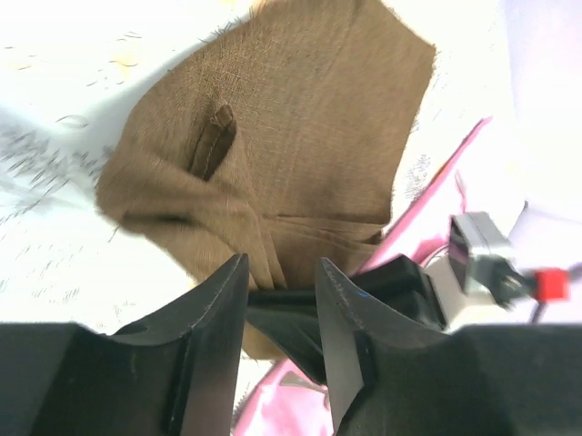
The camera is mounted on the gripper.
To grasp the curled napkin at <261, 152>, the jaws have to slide left.
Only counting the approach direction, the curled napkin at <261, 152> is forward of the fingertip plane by 4 in.
